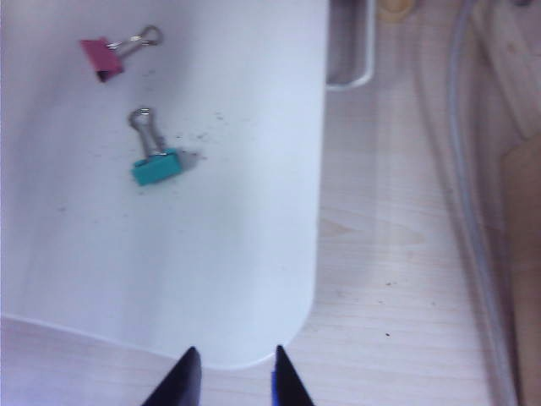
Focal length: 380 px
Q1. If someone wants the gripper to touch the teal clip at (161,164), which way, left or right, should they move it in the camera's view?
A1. left

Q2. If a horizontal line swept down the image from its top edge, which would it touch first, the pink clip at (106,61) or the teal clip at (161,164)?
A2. the pink clip

